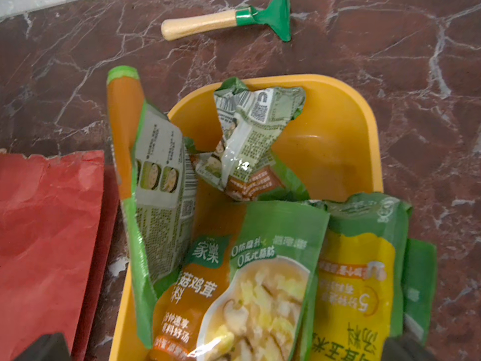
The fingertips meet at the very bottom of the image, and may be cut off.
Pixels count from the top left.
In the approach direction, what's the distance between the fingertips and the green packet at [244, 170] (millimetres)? ~139 mm
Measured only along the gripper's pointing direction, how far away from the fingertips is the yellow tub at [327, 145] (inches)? ~7.9 in
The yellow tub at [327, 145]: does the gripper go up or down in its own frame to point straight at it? down
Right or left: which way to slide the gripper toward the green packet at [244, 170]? right
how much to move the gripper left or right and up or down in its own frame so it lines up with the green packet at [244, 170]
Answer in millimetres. 14 mm right, then 22 mm down
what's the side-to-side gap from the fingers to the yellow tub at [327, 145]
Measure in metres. 0.089 m right
